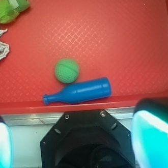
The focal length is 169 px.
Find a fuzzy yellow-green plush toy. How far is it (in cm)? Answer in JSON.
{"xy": [8, 7], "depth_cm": 27.2}
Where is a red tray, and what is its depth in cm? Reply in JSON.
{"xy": [122, 0], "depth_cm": 30.4}
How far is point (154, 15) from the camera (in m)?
0.303
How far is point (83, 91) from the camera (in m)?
0.265
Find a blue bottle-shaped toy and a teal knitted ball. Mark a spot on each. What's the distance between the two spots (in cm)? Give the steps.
Blue bottle-shaped toy: at (78, 91), depth ≈ 26.5 cm
Teal knitted ball: at (67, 70), depth ≈ 27.0 cm
Difference in the image plane ≈ 3.7 cm
Depth difference = 27.0 - 26.5 = 0.5 cm
Total distance = √(difference in the image plane² + depth difference²) = √(3.7² + 0.5²) = 3.7 cm
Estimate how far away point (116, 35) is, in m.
0.298
